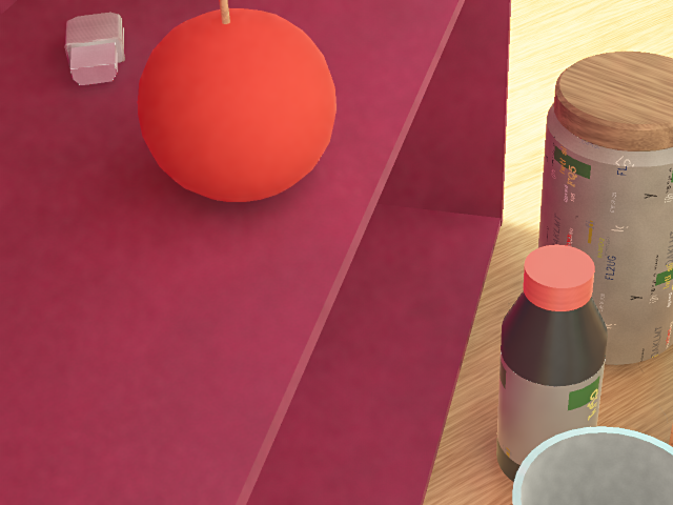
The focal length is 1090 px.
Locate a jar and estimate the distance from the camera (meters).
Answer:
[616,192], 0.519 meters

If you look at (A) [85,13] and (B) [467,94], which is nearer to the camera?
(A) [85,13]

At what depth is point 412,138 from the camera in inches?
26.66

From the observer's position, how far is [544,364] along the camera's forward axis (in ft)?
1.569

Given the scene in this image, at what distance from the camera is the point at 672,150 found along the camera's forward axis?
0.510 meters

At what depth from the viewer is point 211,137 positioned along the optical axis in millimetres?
313

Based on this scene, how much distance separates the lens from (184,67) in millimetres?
314

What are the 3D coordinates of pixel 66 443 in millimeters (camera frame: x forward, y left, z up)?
(271, 67, -48)

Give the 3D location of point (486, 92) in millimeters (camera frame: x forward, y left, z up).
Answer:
(643, -88, 95)

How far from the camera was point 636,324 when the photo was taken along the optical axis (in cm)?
56.9

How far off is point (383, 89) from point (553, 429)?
193 mm

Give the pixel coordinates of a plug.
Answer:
[95,47]

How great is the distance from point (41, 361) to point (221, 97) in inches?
3.49

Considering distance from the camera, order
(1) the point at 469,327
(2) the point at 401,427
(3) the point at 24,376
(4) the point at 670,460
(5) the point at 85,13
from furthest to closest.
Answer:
1. (1) the point at 469,327
2. (2) the point at 401,427
3. (5) the point at 85,13
4. (4) the point at 670,460
5. (3) the point at 24,376

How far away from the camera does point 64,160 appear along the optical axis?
37.5 centimetres

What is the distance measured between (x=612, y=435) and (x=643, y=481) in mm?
24

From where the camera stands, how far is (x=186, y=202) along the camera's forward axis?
1.149 feet

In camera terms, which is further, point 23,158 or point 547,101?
point 547,101

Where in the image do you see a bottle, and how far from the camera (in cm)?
[549,355], 47.6 cm

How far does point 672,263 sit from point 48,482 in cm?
37.8
